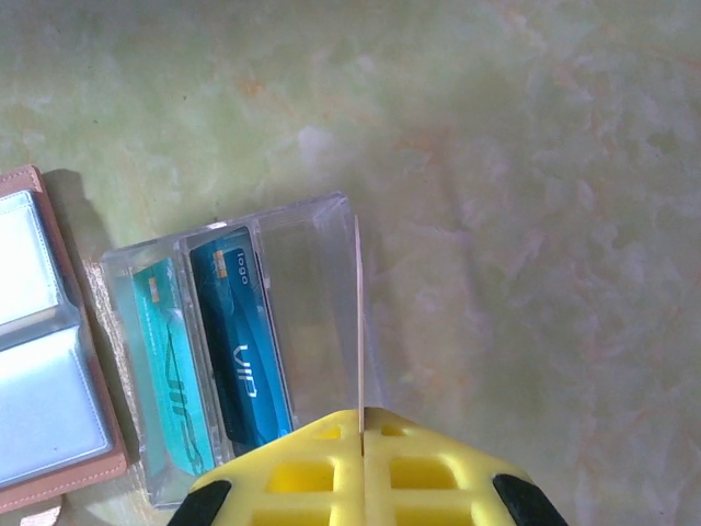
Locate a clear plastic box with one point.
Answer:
(318, 236)

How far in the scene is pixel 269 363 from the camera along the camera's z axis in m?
0.15

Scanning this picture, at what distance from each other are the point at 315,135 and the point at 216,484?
17.6 centimetres

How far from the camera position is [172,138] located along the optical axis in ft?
0.70

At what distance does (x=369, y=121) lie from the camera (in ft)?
0.69

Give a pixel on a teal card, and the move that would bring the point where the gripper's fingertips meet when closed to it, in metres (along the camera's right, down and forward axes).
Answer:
[164, 367], offset (-0.084, 0.009, 0.093)

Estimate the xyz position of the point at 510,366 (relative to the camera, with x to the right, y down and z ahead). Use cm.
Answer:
(7.6, 4.9, 20.4)

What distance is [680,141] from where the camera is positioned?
0.20 m

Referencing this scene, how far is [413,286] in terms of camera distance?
0.679ft

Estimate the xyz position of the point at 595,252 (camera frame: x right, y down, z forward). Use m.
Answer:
(0.116, -0.005, 0.204)

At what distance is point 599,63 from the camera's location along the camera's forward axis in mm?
205

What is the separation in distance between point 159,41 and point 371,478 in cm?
23.3

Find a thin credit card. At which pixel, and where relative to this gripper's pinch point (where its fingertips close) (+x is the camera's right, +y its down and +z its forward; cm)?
(359, 318), offset (0.1, -1.0, 11.5)

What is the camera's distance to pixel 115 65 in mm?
215

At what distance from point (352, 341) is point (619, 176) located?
151 mm

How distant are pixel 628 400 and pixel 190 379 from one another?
200mm

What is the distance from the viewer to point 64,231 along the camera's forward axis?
8.47 inches

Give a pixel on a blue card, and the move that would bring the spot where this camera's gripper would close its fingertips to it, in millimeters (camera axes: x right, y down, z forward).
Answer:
(241, 334), offset (-45, -9, 71)

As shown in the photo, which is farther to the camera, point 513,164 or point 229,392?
point 513,164

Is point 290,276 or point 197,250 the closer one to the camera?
point 197,250
